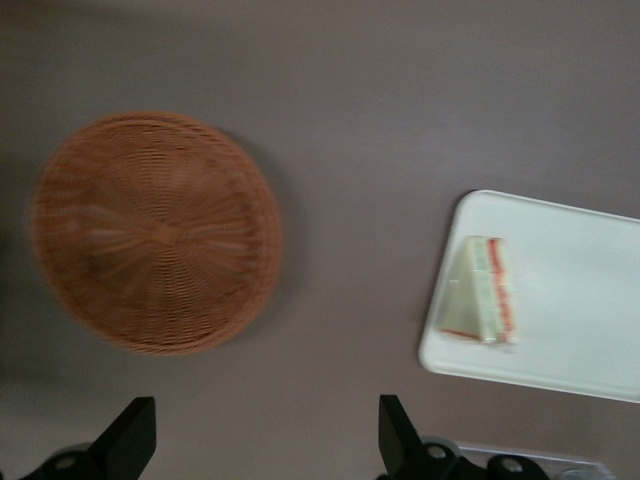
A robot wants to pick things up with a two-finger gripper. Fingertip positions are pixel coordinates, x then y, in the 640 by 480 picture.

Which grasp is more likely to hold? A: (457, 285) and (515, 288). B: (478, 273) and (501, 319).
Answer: A

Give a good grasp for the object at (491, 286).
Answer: [[462, 299], [513, 294]]

